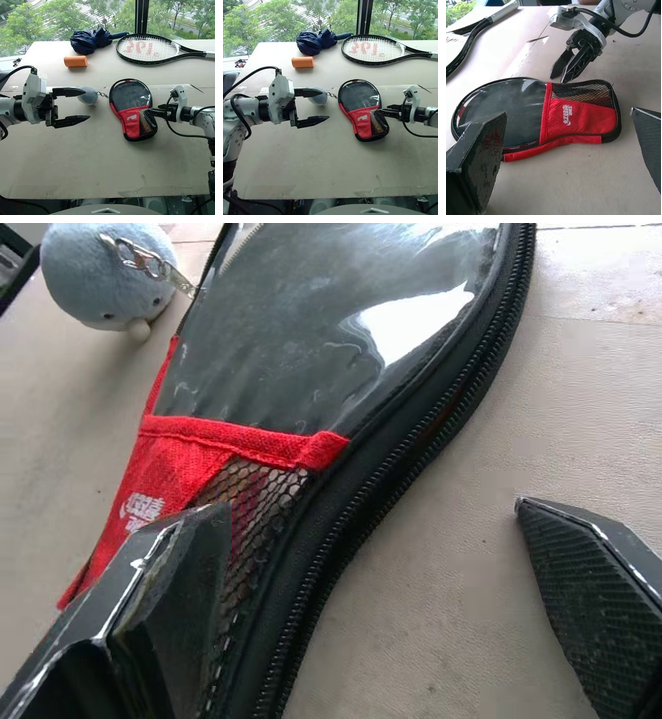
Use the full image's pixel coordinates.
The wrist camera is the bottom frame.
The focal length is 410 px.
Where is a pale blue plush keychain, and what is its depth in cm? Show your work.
Position in the image: (104, 275)
Opposite edges: (46, 283), (190, 283)
Span in pixels = 190 - 46 = 144 px
True span ~ 8.1 cm
Depth = focal length * true span / span in pixels = 410 * 8.1 / 144 = 23.1 cm
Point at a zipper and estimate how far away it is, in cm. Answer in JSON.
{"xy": [413, 444], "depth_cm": 10.4}
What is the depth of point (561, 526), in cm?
7.8
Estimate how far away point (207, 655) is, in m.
0.077
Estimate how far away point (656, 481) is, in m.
0.090
